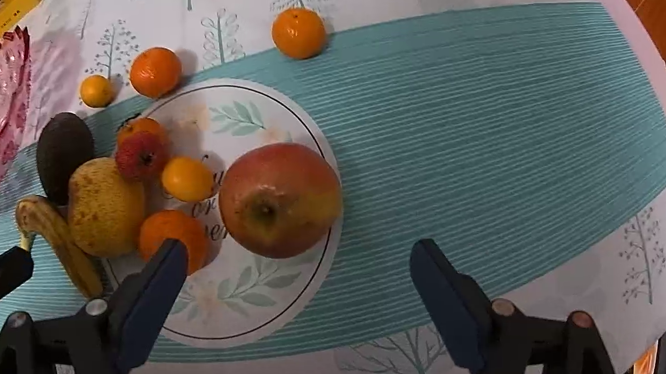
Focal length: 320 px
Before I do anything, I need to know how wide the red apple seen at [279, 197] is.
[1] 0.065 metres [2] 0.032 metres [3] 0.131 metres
[1]
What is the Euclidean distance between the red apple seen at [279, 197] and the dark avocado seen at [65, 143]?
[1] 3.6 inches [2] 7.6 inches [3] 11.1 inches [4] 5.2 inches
[2]
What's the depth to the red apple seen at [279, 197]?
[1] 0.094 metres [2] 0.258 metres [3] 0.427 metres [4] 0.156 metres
[4]
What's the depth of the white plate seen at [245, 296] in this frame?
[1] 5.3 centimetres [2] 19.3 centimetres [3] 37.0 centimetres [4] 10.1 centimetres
[2]
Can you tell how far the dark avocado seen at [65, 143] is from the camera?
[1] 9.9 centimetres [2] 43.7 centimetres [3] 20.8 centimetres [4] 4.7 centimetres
[3]
